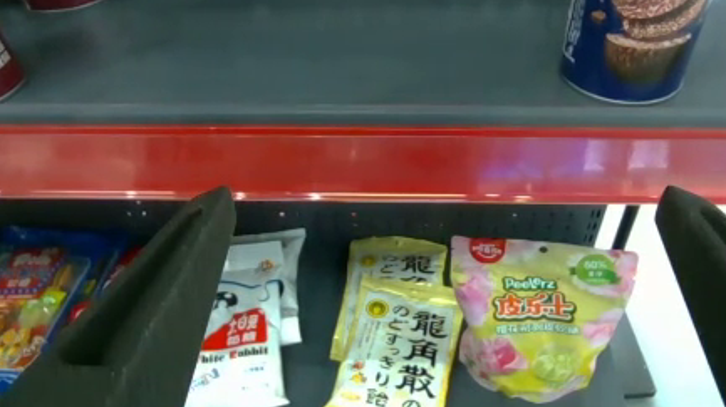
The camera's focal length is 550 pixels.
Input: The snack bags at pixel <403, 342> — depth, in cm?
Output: 66.8 cm.
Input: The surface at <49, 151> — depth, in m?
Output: 0.305 m.
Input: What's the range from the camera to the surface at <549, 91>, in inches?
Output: 11.7 in.
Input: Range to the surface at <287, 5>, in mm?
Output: 403 mm.
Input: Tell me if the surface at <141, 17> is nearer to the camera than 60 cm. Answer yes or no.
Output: Yes.
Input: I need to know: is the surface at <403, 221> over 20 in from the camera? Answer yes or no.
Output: Yes.
